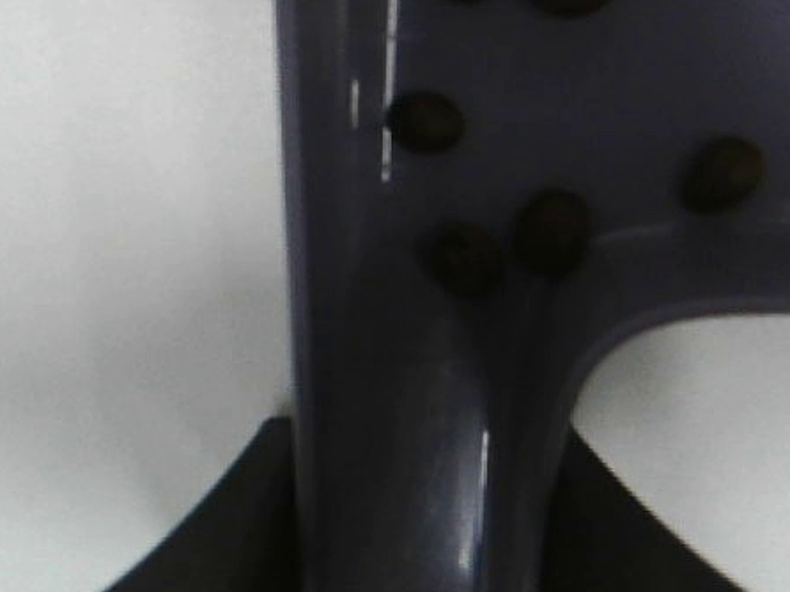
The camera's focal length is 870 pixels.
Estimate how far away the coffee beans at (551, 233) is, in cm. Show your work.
Physical size ≈ 1.2 cm
Endpoints: (541, 276), (562, 190)
Apparent size = √((562 - 541)² + (276 - 190)²) = 89 px
Distance = focal length × physical size / apparent size = 870 × 1.2 / 89 = 11.7 cm
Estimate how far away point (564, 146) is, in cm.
11.2
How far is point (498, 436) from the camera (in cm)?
12.4
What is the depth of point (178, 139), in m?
0.109
